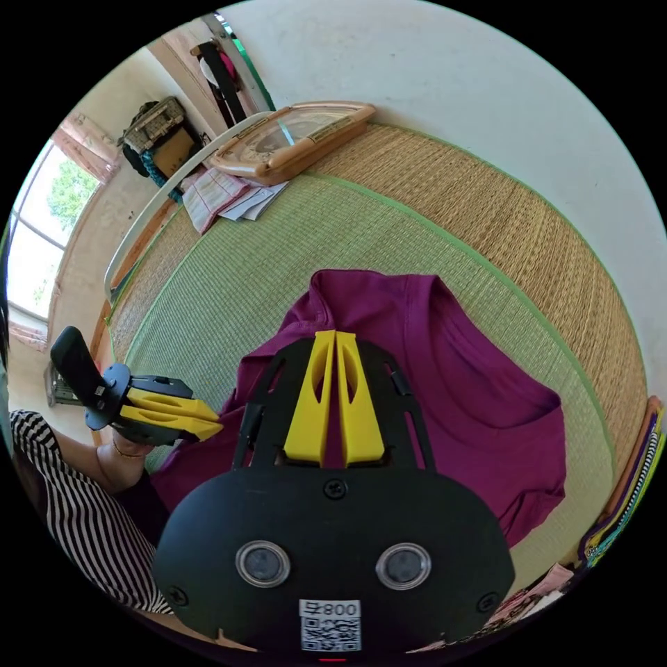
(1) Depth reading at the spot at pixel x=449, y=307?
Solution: Somewhere near 17.3 centimetres.
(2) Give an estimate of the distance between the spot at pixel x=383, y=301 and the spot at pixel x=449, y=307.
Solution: 6.8 centimetres
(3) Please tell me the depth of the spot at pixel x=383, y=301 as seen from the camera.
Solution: The camera is 19.1 centimetres from the spot at pixel x=383, y=301.
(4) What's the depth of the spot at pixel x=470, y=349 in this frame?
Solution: Estimated at 16.2 centimetres.
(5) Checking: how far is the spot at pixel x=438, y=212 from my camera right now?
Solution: It's roughly 20.7 centimetres from the lens.
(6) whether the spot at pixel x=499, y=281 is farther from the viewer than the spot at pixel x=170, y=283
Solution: No
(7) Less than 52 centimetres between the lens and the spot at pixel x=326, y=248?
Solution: Yes
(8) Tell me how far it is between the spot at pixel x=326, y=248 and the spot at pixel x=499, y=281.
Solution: Estimated: 21.6 centimetres.
